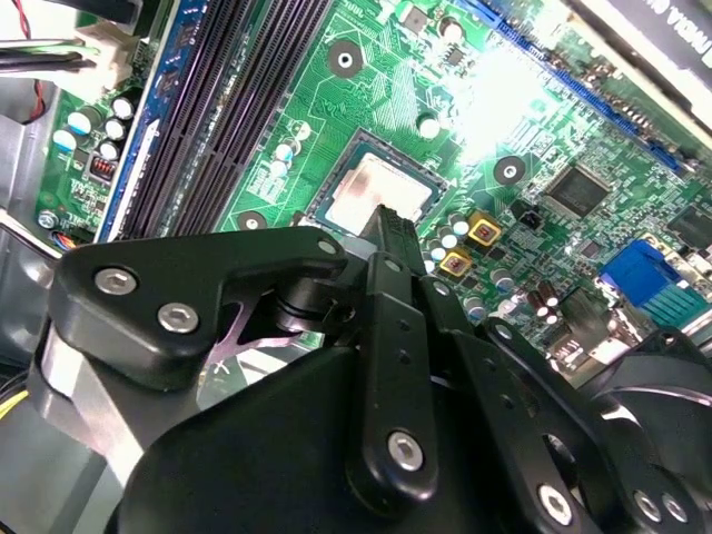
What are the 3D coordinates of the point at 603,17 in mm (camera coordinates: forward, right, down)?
(80, 46, -45)

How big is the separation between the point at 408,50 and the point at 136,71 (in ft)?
0.31

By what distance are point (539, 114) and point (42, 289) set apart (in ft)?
0.79

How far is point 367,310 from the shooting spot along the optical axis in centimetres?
9.4

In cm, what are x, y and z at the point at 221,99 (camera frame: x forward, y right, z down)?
(15.6, -4.7, -5.9)

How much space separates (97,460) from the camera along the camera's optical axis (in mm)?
233

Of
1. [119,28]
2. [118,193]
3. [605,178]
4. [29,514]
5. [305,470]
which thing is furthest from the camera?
[29,514]

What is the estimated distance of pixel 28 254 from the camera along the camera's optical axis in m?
0.21

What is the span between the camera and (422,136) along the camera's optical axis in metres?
0.16

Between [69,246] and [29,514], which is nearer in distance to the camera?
[69,246]

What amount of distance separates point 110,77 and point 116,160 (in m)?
0.04

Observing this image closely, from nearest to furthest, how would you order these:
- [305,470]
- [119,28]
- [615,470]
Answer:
[305,470]
[615,470]
[119,28]

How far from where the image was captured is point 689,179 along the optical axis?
0.17 m

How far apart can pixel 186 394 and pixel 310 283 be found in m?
0.04

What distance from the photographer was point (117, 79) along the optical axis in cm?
13.5

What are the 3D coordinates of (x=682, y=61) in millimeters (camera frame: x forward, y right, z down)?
(84, 63, -39)

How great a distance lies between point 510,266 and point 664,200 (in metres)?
0.07

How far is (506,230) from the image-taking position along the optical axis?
0.19m

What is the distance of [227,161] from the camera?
164mm

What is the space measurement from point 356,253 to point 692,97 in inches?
3.37

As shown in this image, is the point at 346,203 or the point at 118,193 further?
the point at 346,203

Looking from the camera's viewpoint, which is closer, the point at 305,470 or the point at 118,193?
the point at 305,470

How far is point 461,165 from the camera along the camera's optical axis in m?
0.17
